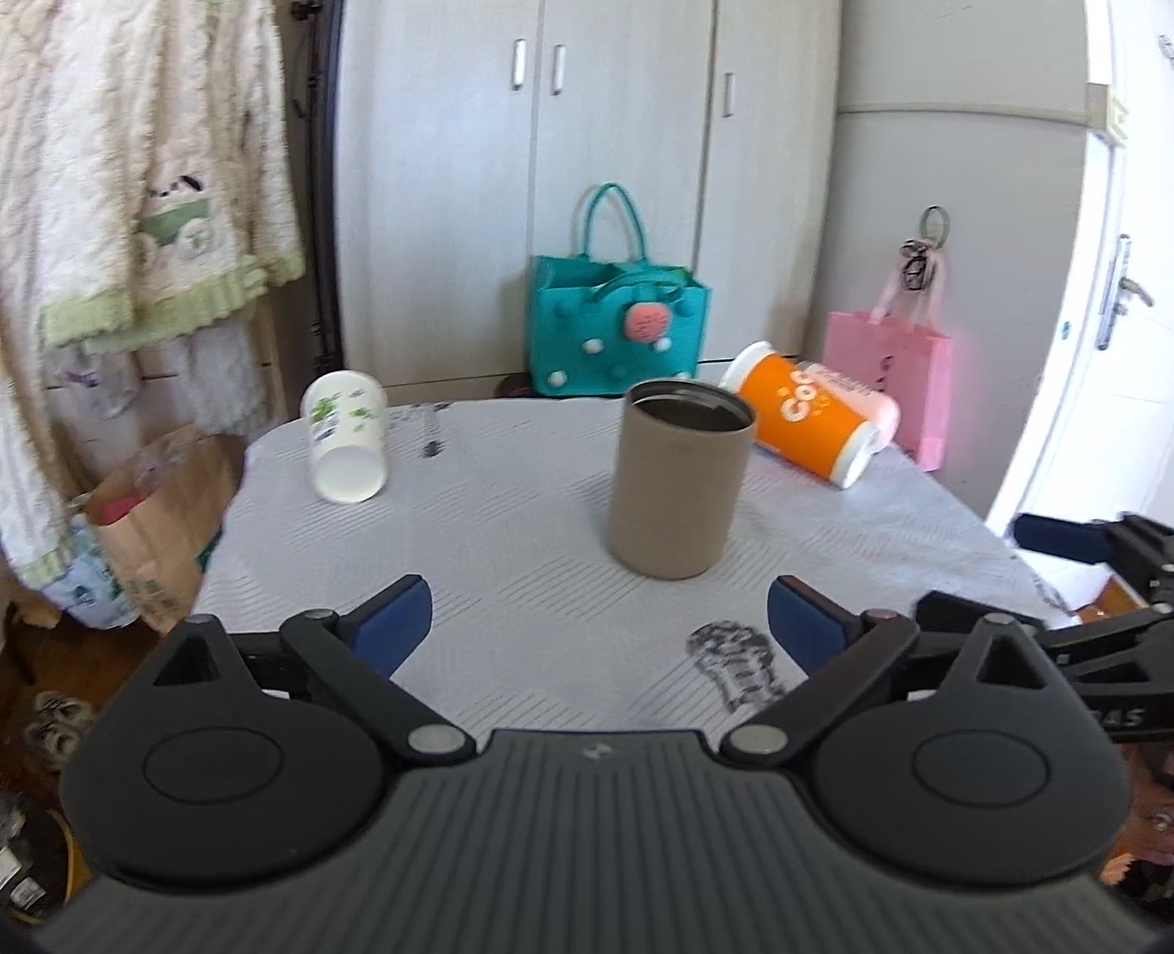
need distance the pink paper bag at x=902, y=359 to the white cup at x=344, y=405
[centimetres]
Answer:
94
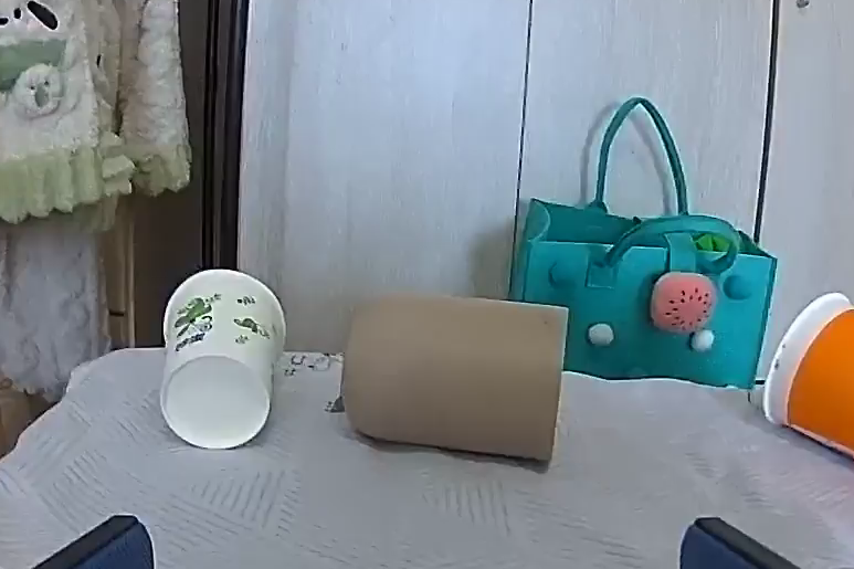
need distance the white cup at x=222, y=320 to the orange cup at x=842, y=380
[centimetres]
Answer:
33
